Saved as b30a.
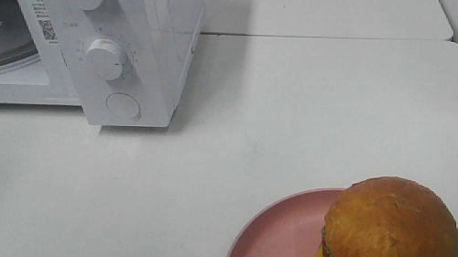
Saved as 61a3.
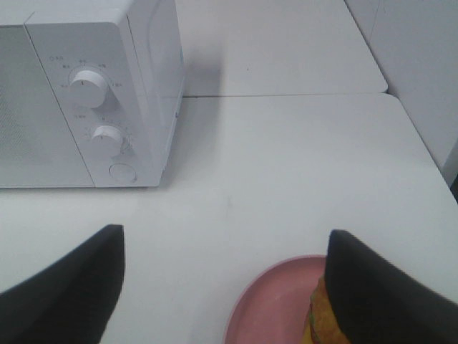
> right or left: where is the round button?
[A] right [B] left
B
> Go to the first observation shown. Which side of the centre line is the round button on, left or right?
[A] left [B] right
A
